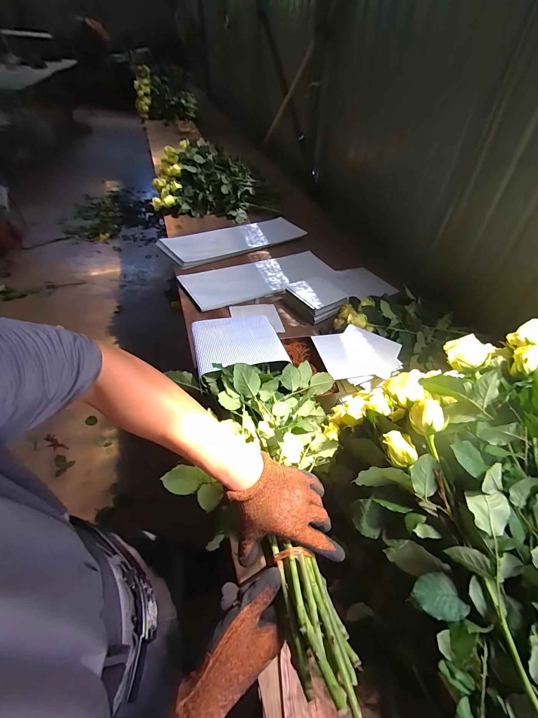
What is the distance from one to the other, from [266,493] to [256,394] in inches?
7.61

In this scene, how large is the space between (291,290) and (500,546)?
893 mm

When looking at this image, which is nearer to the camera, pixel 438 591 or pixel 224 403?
pixel 438 591

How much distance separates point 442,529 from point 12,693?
39.4 centimetres

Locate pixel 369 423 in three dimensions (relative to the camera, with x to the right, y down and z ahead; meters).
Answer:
(0.194, 0.118, 0.546)

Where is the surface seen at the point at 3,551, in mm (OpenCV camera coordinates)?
(-182, 134, 231)

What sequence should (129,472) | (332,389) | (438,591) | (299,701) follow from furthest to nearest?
1. (129,472)
2. (332,389)
3. (299,701)
4. (438,591)

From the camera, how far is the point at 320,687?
16.42 inches

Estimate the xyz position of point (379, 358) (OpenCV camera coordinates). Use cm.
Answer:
(30.1, -0.3, 77.6)

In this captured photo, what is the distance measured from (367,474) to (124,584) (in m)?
0.340

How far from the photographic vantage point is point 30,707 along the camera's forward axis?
21.7cm

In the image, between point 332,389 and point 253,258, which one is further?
point 253,258

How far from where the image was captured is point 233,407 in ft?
1.654

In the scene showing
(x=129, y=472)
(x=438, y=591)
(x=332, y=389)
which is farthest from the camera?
(x=129, y=472)

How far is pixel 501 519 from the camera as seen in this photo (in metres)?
0.309

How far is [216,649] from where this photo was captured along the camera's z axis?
30.4 centimetres

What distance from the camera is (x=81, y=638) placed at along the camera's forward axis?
276mm

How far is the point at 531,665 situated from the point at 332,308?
2.890 ft

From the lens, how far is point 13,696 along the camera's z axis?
0.676ft

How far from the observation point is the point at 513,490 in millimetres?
319

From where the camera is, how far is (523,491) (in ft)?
1.039

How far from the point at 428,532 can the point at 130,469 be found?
1.481m
